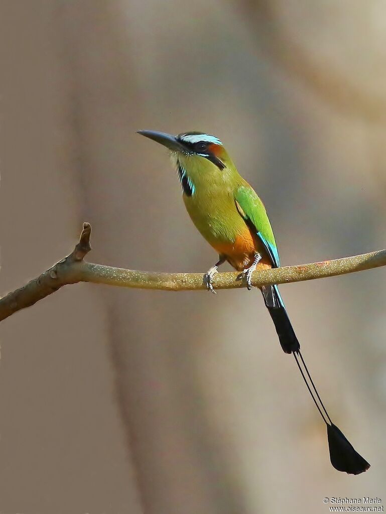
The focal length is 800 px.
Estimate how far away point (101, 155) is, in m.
0.82
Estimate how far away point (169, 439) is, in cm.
80.9
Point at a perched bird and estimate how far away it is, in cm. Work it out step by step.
Position in the image: (243, 246)
Edge pixels: (184, 133), (357, 472)
Span in pixels = √((357 - 184)² + (472 - 133)²) = 381 px
Physical span ≈ 30.0 cm
Distance = focal length · physical span / span in pixels = 800 · 30.0 / 381 = 63.0 cm
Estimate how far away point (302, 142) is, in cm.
78.1
